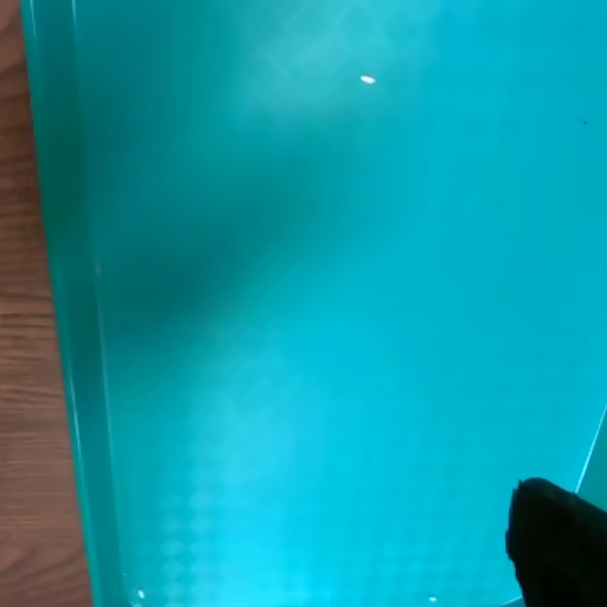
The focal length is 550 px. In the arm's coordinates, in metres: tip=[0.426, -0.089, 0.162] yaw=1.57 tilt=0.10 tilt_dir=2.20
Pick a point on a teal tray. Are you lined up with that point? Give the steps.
Teal tray: pixel (393, 196)
Spot straight below the gripper: (221, 237)
Offset right in the image: about 0.077 m
Offset up in the image: about 0.019 m
Image right, in the arm's axes = (cos(yaw), sin(yaw)) = (cos(1.57), sin(1.57)) = (0.001, 1.000)
Image up, in the arm's axes = (-sin(yaw), cos(yaw)) = (-1.000, 0.001)
Move = offset right * image right + offset up * image up = 0.077 * (0.001, 1.000) + 0.019 * (-1.000, 0.001) = (-0.019, 0.077) m
Goal = tip + move = (0.426, -0.089) + (-0.019, 0.077) = (0.407, -0.012) m
Length of the move = sqrt((-0.019)^2 + 0.077^2) = 0.079 m
Lined up (within 0.02 m)? 0.079 >= 0.02, so no
